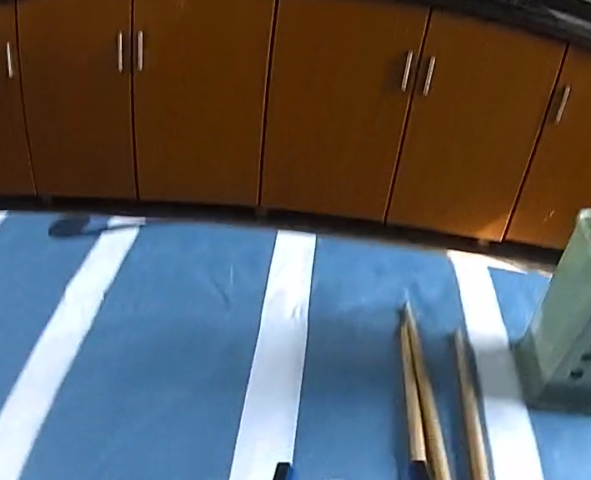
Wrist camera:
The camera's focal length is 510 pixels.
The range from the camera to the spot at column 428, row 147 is 1.40 m.
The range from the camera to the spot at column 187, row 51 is 1.30 m.
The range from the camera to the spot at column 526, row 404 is 0.27 m.
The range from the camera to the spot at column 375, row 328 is 0.31 m.
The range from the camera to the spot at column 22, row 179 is 1.55 m.
